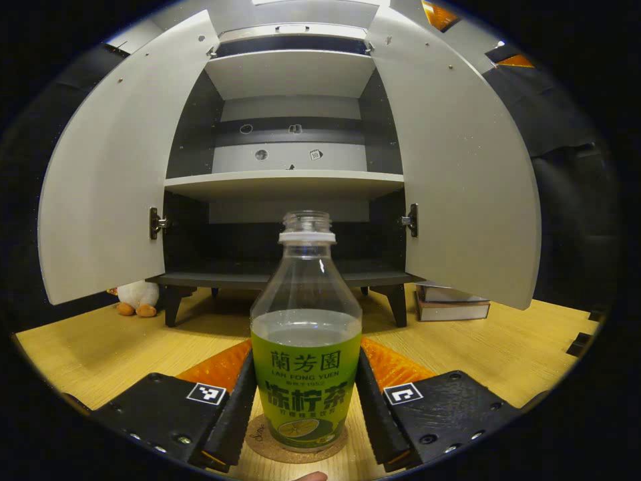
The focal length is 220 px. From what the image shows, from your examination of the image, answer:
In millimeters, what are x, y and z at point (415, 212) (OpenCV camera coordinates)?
(167, -55, 351)

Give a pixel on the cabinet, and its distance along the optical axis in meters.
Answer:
(287,180), 0.373 meters

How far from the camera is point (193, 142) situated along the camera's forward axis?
41.9cm

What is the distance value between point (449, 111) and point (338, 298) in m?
0.315

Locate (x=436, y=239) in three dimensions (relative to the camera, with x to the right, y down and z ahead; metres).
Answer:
(0.178, -0.003, 0.299)

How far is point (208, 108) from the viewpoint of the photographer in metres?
0.451

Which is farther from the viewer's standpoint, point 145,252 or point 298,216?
point 145,252

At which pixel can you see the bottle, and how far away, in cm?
[306, 334], 9.2 cm

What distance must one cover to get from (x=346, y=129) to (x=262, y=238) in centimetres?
48.2

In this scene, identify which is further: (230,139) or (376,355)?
(230,139)

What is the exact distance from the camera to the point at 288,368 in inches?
3.48

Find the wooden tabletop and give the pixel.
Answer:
[100, 354]

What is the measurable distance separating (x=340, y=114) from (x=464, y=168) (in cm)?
55.9

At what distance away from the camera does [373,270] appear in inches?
16.94

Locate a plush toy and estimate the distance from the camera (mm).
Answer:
[137, 297], 369 mm

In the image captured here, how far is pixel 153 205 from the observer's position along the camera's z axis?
28.7 centimetres

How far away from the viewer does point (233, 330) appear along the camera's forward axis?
42.4 centimetres

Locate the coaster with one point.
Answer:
(290, 455)

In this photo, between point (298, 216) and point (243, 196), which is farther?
point (243, 196)

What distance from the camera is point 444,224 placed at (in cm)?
27.9

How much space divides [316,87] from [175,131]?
488mm

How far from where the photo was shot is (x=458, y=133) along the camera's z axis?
0.210 metres
